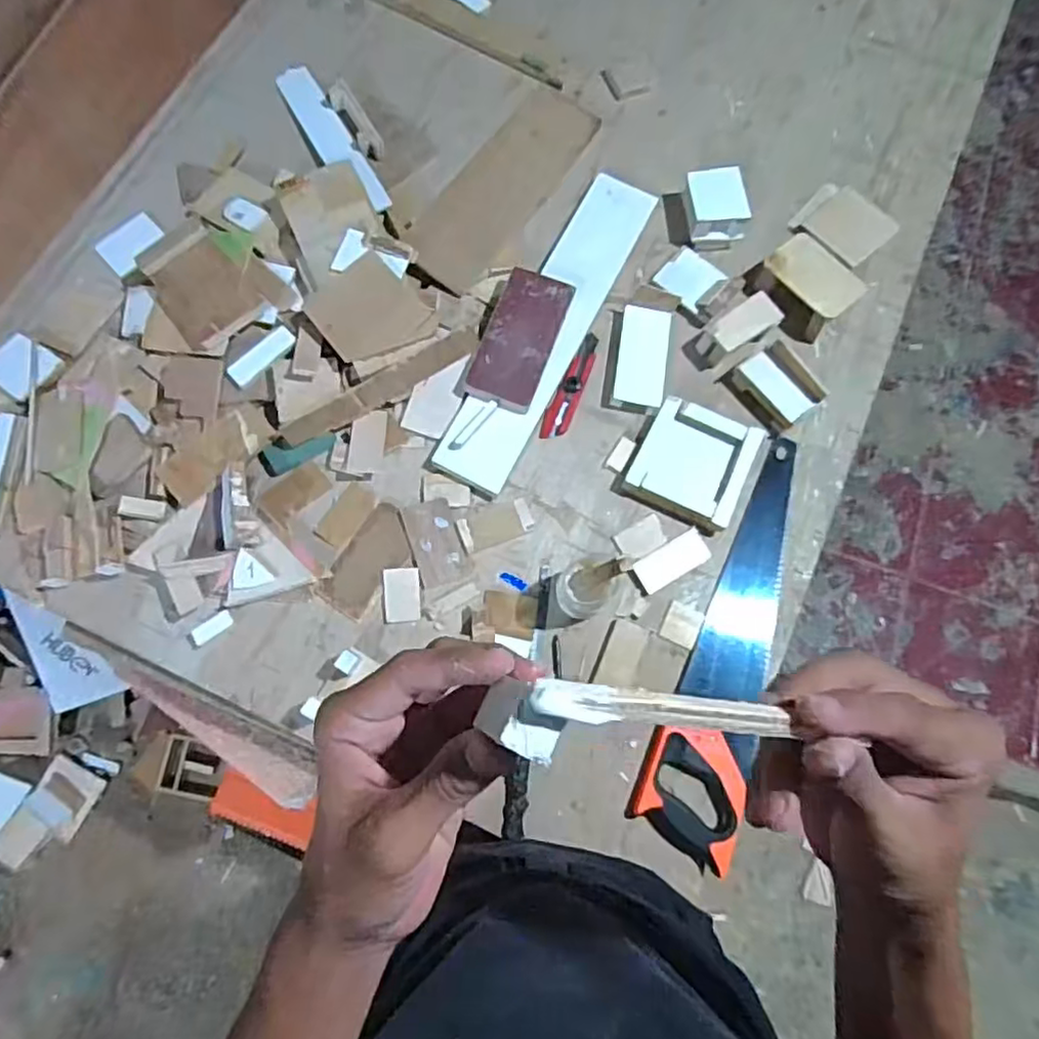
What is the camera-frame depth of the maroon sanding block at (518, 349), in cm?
87.6
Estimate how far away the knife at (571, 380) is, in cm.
88.3
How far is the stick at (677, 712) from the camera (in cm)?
22.4
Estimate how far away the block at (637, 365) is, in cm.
89.1
